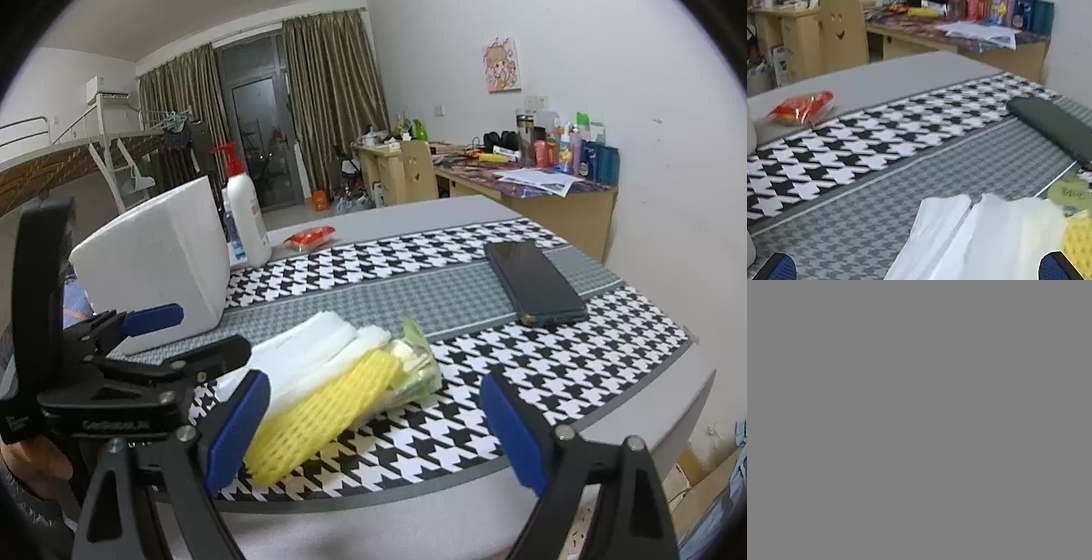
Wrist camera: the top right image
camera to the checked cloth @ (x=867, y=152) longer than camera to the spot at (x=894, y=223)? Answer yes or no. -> Yes
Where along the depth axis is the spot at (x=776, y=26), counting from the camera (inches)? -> Maybe 85.8 inches.
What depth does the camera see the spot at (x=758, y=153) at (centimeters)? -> I'd estimate 29.0 centimeters.
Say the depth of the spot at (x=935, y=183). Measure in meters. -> 0.261 meters.
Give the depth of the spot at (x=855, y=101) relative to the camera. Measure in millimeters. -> Roughly 402 millimeters from the viewpoint.
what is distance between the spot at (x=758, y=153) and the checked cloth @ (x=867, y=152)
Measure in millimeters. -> Looks like 124 millimeters.
